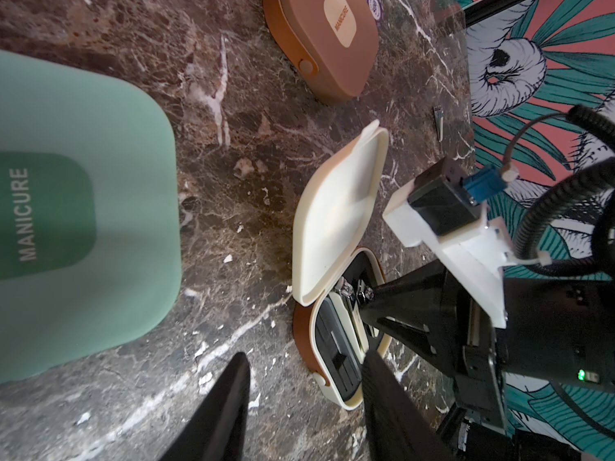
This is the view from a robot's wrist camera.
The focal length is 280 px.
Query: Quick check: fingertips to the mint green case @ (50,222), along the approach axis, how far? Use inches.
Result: Roughly 1.0 in.
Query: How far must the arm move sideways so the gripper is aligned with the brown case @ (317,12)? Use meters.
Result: Right 0.011 m.
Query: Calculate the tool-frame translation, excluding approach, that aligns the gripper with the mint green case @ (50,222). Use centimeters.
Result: Left 9.3 cm, then up 3.9 cm.
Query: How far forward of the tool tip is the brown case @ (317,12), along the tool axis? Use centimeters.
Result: Roughly 19.4 cm.
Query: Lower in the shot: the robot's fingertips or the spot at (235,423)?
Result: The spot at (235,423).
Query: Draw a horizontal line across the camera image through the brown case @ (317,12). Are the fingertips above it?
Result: No.
